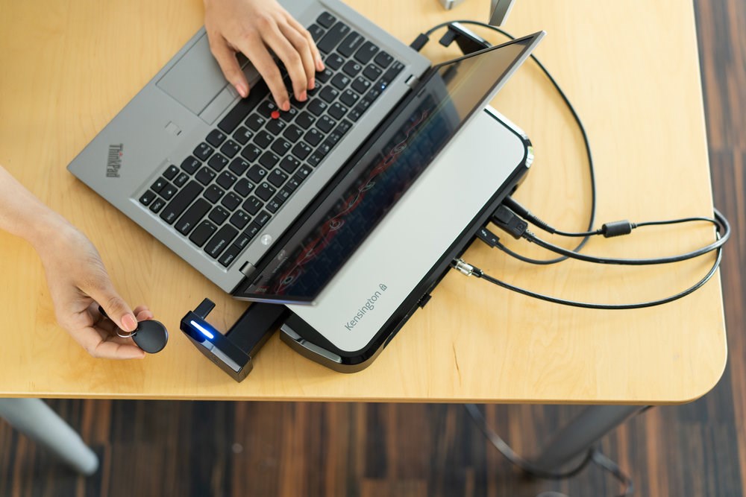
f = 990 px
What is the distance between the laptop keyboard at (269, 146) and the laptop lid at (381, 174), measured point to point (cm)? ~11.9 cm
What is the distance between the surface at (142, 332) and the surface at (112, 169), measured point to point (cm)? ~16.2 cm
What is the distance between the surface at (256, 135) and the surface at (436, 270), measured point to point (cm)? ~21.0 cm
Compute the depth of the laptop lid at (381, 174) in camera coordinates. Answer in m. ~0.862 m
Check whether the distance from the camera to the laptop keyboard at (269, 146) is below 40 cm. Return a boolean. false
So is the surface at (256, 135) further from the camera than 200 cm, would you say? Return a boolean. false
